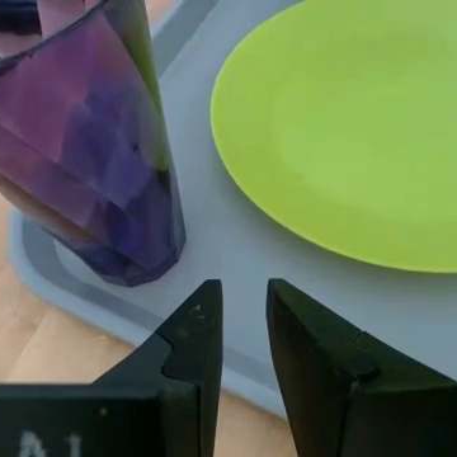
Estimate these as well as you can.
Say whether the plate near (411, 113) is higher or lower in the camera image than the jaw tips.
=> Higher
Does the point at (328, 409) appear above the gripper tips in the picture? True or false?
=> False
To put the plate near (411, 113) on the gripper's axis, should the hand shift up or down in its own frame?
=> Up
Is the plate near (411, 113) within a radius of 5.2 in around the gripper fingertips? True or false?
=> False
